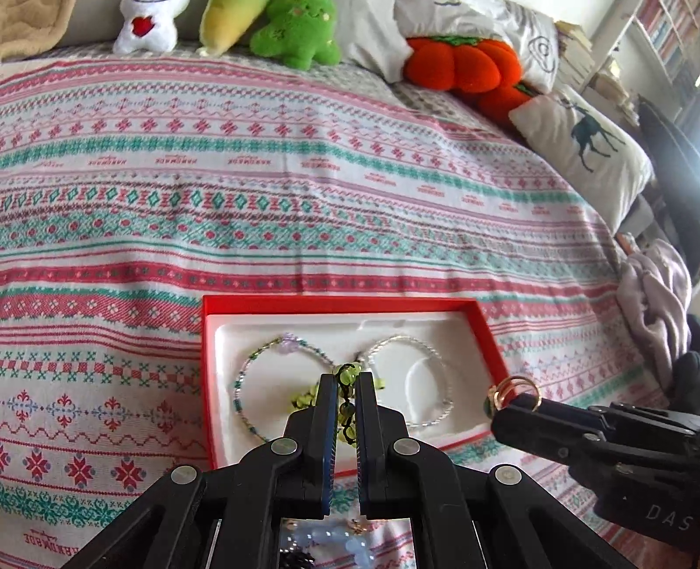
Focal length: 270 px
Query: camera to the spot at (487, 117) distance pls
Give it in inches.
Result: 27.4 inches
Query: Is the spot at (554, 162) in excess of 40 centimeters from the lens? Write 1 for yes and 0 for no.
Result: 1
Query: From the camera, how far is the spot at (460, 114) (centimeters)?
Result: 61.1 centimeters
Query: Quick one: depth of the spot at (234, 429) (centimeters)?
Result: 13.7 centimeters
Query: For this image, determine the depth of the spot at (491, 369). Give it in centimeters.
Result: 20.2 centimeters
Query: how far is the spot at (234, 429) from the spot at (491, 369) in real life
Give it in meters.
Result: 0.166 meters
